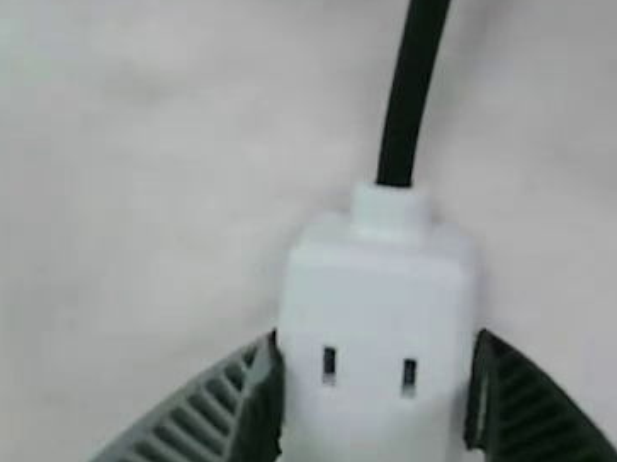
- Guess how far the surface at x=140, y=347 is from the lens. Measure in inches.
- approx. 5.6 inches
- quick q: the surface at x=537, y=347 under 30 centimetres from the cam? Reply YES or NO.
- YES
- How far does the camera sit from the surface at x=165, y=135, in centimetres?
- approx. 12.5 centimetres
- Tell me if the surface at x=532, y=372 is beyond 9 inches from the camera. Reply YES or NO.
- NO
